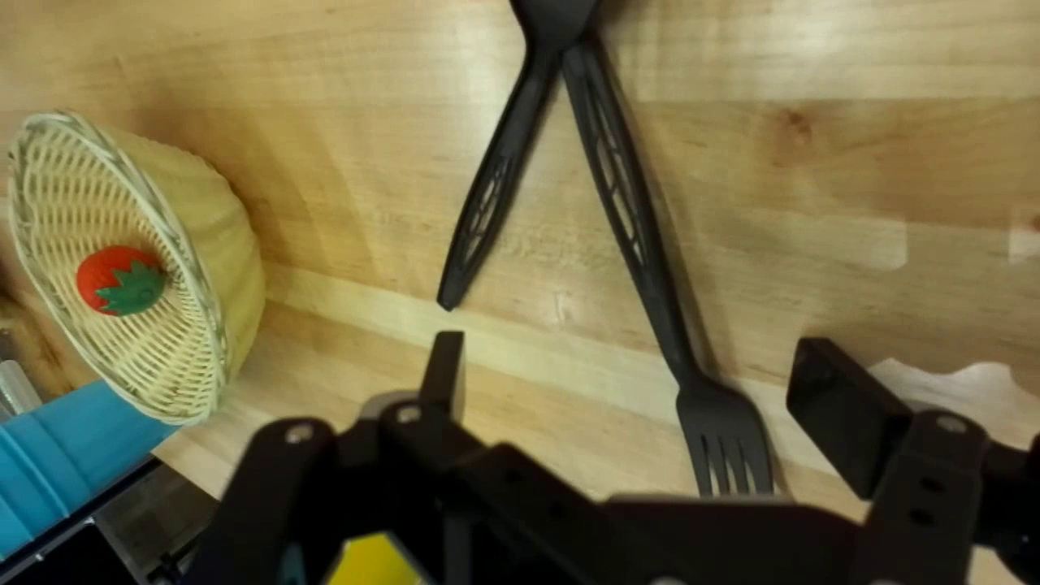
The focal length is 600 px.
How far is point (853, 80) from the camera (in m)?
0.122
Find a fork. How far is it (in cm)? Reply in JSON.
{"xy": [720, 421], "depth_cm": 18.0}
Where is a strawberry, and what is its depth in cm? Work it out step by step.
Location: (120, 281)
Endpoints: (120, 245), (120, 315)
Size in pixels = 315 - 245 = 70 px
Actual size ≈ 4.2 cm
Depth = focal length * actual size / size in pixels = 600 * 4.2 / 70 = 36.0 cm
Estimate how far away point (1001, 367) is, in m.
0.132
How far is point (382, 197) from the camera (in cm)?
22.8
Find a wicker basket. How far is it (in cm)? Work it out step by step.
Location: (114, 167)
Endpoints: (52, 114), (228, 383)
Size in pixels = sqrt((228 - 52)^2 + (383 - 114)^2) = 321 px
Actual size ≈ 12.7 cm
Depth = focal length * actual size / size in pixels = 600 * 12.7 / 321 = 23.7 cm
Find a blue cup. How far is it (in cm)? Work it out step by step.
Location: (74, 444)
Endpoints: (33, 410), (91, 498)
Size in pixels = sqrt((91 - 33)^2 + (498 - 410)^2) = 105 px
Actual size ≈ 6.8 cm
Depth = focal length * actual size / size in pixels = 600 * 6.8 / 105 = 38.9 cm
